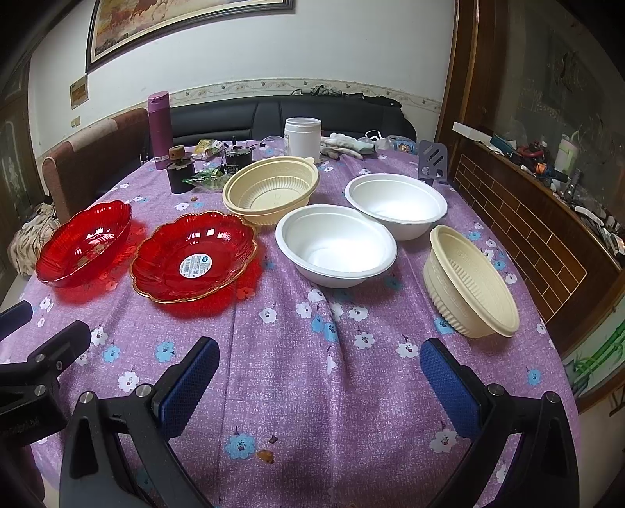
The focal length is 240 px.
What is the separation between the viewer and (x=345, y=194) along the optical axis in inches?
12.63

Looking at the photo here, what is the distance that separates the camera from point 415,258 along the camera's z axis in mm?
298

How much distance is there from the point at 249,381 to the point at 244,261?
12.6cm

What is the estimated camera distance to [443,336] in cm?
20.3

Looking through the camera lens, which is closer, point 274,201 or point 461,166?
point 274,201

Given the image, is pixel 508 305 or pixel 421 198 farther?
pixel 421 198

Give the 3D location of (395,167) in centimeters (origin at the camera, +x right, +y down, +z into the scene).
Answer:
(19.6, -26.1, 55.7)

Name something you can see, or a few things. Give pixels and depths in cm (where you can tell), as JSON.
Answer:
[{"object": "purple flask", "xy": [159, 131], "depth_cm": 44.6}, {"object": "white jar", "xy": [302, 136], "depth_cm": 46.4}, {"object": "wooden cabinet", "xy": [546, 219]}, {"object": "round sticker", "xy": [193, 258], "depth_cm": 27.5}, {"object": "cream bowl", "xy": [272, 188], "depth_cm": 38.6}]

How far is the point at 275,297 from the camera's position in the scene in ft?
0.80

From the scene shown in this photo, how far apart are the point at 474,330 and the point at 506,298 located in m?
0.09

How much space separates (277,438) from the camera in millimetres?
145

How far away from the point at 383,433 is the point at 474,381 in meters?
0.12

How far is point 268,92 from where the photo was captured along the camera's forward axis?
1.32 metres

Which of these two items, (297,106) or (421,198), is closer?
(421,198)

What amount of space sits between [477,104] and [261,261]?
5.088 feet

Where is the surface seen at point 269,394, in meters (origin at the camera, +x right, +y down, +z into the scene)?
(-0.040, 0.100, 0.171)

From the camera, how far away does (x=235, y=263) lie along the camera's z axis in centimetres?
26.2

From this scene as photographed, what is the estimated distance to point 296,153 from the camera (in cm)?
49.4
